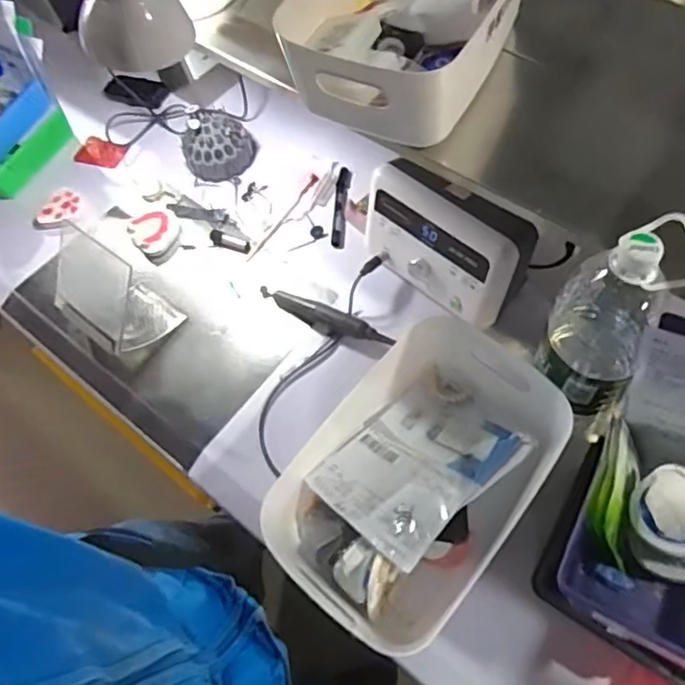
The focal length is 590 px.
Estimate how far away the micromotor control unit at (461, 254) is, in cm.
77.7
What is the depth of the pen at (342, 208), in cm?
90.5
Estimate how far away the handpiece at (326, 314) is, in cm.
80.0
